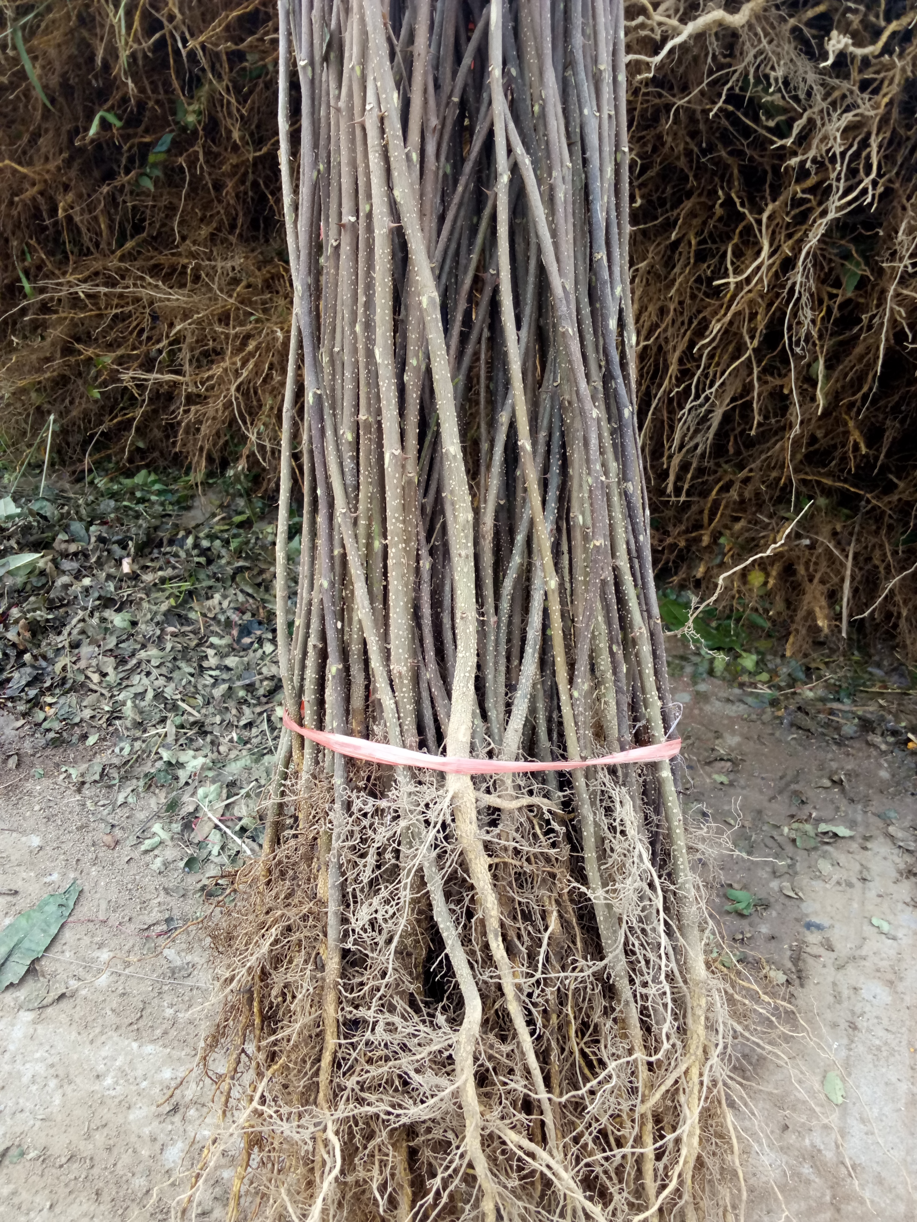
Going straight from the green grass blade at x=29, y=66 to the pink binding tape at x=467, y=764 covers 100 centimeters.
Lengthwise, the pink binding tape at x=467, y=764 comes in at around 24 centimeters.
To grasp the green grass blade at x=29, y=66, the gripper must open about 1 centimeter.
